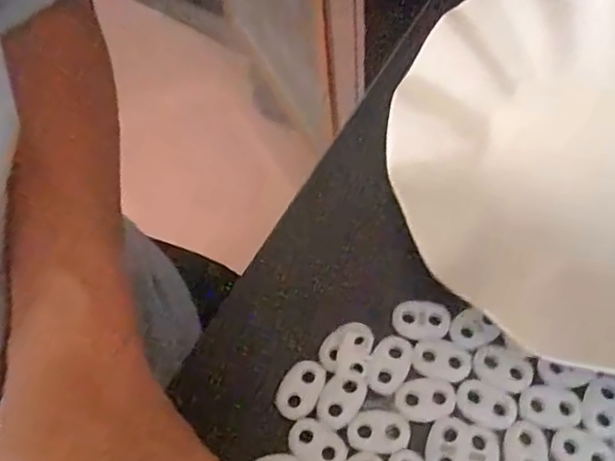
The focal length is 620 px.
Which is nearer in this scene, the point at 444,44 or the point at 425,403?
the point at 425,403

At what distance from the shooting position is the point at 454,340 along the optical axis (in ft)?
0.771

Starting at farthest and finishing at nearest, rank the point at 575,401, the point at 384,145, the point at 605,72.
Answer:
the point at 605,72 > the point at 384,145 > the point at 575,401

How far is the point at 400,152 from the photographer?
257 mm

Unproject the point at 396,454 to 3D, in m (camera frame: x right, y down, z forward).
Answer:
(0.032, 0.081, 0.220)

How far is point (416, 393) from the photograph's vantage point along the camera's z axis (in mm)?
229

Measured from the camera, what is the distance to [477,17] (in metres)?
0.286

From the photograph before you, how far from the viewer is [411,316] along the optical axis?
241 mm

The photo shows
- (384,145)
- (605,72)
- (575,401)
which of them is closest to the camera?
(575,401)

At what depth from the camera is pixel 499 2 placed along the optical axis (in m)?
0.282

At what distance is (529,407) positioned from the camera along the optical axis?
22.3 centimetres

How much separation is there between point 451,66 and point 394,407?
15.0 centimetres

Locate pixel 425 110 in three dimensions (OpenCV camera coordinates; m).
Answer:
(0.052, -0.052, 0.265)

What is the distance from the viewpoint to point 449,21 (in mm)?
272

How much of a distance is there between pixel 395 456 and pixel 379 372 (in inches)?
1.20

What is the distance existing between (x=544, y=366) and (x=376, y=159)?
4.14 inches

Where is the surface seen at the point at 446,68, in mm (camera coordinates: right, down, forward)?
(62, -72, 271)

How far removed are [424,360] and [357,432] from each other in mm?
37

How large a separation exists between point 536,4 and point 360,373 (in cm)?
19.5

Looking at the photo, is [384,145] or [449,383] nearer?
[449,383]

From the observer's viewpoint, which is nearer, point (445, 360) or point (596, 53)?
point (445, 360)

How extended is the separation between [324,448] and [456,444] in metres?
0.048

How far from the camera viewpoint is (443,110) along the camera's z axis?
10.54 inches
